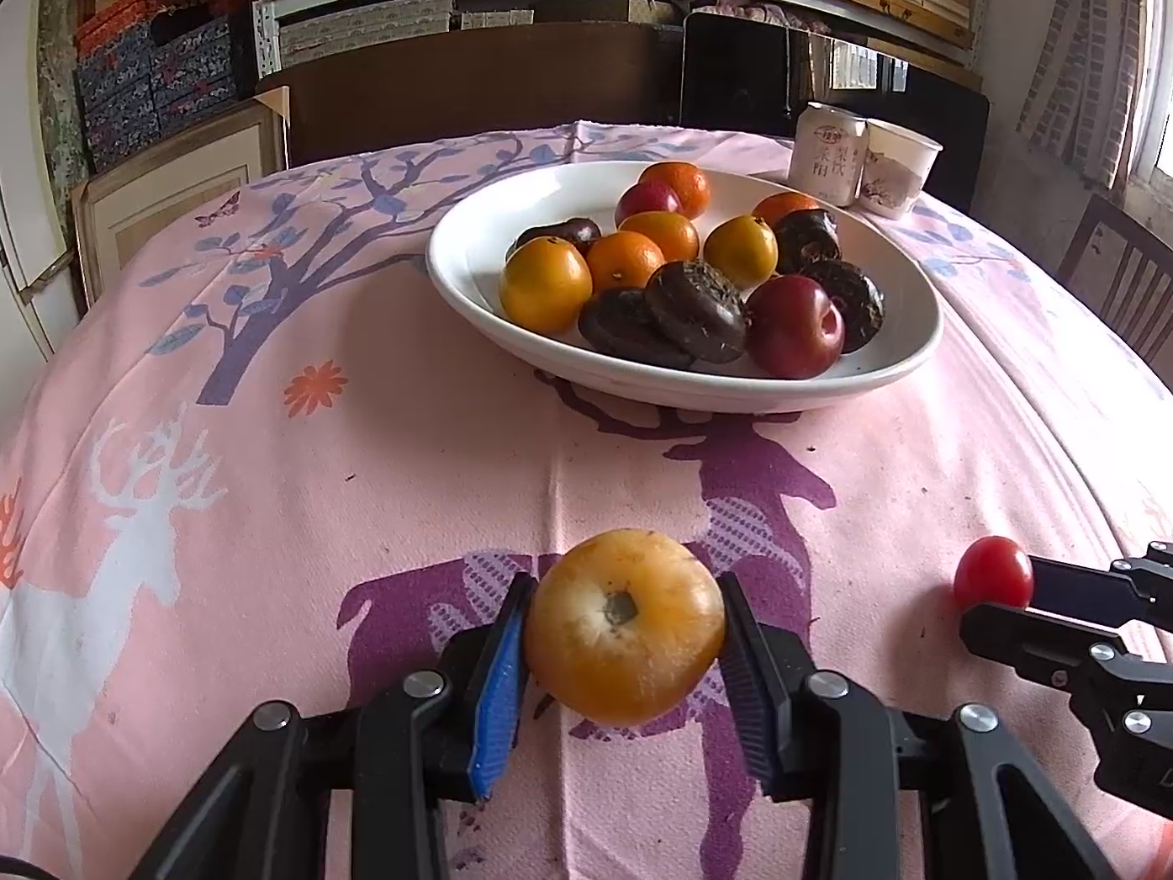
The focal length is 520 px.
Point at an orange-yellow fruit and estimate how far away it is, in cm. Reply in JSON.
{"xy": [622, 633], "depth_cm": 9.5}
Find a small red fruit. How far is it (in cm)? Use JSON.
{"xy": [991, 569], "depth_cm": 12.8}
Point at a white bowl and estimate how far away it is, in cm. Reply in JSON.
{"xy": [468, 246], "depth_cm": 23.7}
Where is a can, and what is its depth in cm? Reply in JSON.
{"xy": [832, 136], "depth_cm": 34.6}
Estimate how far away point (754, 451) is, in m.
0.18
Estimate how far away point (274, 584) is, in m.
0.13
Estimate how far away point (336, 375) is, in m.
0.20
